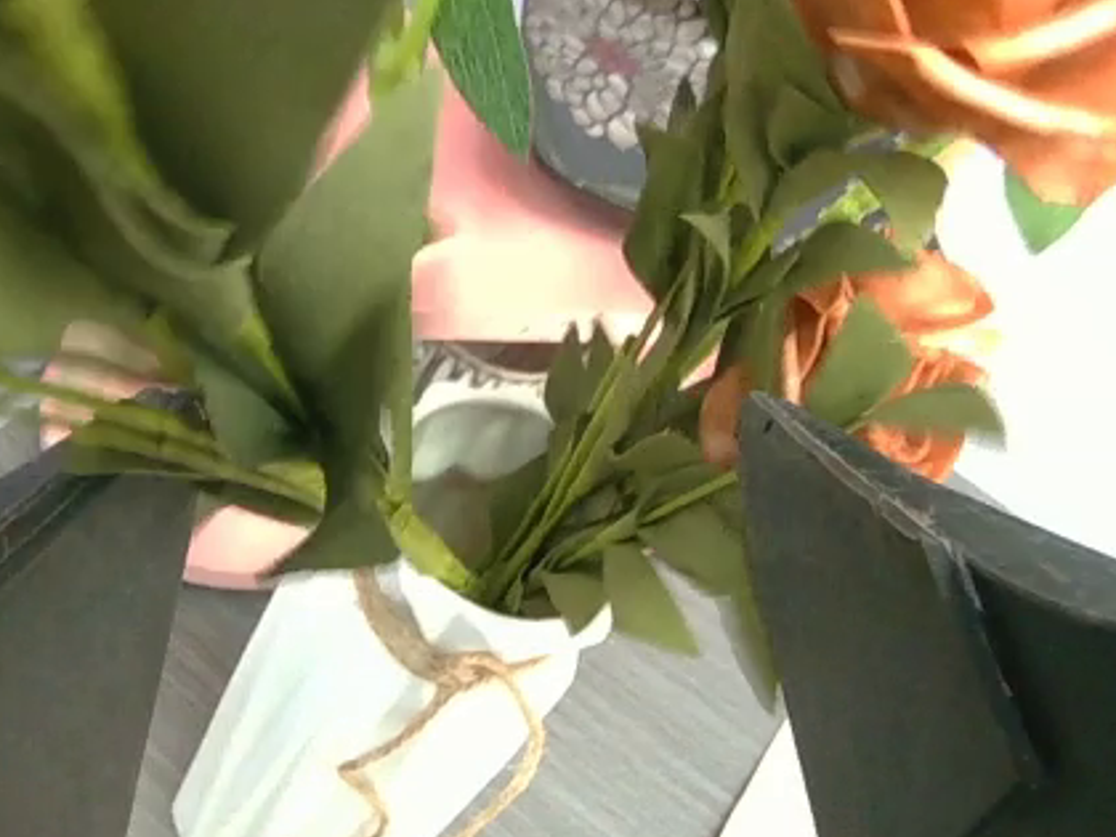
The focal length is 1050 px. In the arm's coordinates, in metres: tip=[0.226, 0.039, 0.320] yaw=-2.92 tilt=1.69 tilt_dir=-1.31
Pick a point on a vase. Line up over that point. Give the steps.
Vase: at (333, 732)
Where the gripper would land: below the picture
Offset right in the picture: about 0.014 m
Offset up in the picture: about 0.012 m
Picture right, in the arm's axes = (cos(yaw), sin(yaw)) = (cos(-2.92), sin(-2.92)) = (-0.976, -0.220)
Picture up, in the arm's axes = (-sin(yaw), cos(yaw)) = (0.220, -0.976)
Move = offset right * picture right + offset up * picture up = 0.014 * (-0.976, -0.220) + 0.012 * (0.220, -0.976) = (-0.011, -0.015) m
New position = tip + move = (0.226, 0.039) + (-0.011, -0.015) = (0.215, 0.024) m
Distance to move = sqrt((-0.011)^2 + (-0.015)^2) = 0.019 m
Lined up already (within 0.02 m)? 0.019 < 0.02, so yes
